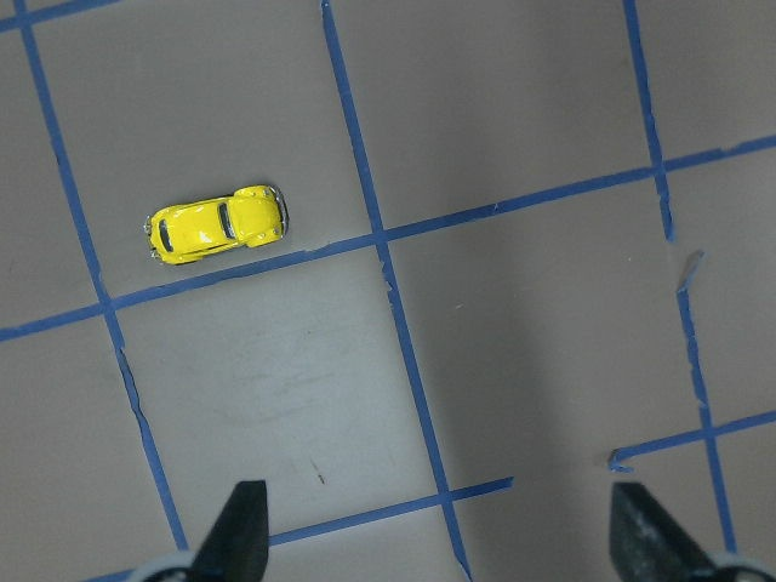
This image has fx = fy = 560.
Roughly how long would you say the car is in inches? 4.4 inches
2.5 inches of clearance, enough for the car? Yes or no? Yes
